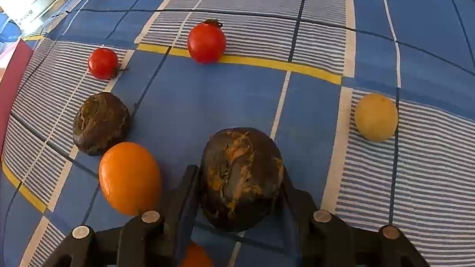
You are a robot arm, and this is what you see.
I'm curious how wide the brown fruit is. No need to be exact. 0.04 m
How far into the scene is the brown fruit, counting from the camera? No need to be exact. 0.09 m
